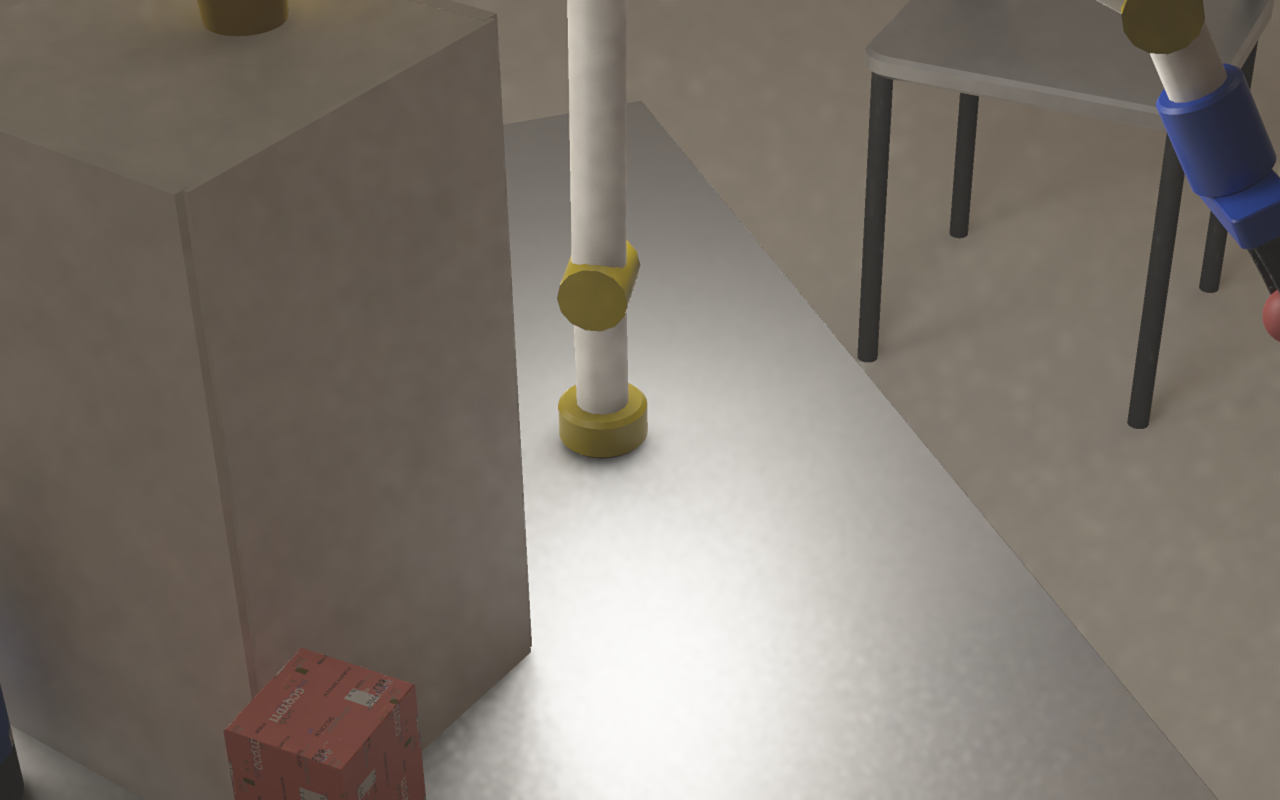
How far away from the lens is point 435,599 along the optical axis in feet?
4.57

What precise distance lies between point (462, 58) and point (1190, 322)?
6.546ft

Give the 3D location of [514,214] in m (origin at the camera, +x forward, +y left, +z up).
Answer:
(2.049, 0.120, 0.177)

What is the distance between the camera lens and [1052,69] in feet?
8.70

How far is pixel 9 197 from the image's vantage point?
116.1 cm

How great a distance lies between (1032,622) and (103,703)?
2.126 ft

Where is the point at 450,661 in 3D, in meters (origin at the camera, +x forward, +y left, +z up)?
(1.431, 0.127, -0.175)

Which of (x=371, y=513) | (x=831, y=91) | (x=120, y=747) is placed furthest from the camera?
(x=831, y=91)

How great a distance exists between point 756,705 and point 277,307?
0.49 metres

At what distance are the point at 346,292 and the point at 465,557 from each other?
25.9 centimetres

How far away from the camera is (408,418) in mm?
1302

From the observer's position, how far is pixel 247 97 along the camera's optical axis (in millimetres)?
1167

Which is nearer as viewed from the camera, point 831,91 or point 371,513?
point 371,513

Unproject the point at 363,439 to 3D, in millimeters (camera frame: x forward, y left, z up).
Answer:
(1270, 164, -23)

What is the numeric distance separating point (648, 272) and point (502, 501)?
572 mm

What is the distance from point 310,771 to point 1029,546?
1.59m

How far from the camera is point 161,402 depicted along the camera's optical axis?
1.17 meters

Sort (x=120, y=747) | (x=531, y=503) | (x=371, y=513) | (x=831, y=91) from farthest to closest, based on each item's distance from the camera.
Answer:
(x=831, y=91), (x=531, y=503), (x=120, y=747), (x=371, y=513)

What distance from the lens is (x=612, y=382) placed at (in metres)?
1.69

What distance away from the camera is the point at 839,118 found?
11.708 ft

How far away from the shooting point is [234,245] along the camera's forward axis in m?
1.12
